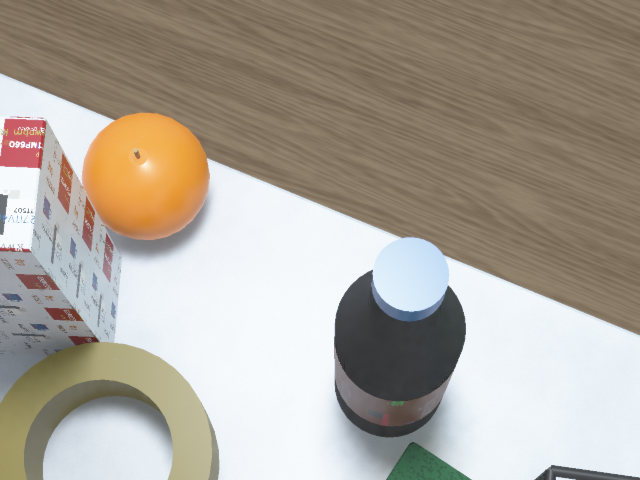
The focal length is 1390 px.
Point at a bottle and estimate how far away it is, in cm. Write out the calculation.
Position in the image: (397, 340)
Edges: (334, 337), (465, 337)
Apparent size = 465 - 334 = 131 px
True size: about 5.9 cm
Depth = focal length * true size / apparent size = 1390 * 5.9 / 131 = 62.6 cm
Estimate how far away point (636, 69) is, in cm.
180.5
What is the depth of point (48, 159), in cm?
58.8
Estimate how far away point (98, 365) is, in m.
0.720
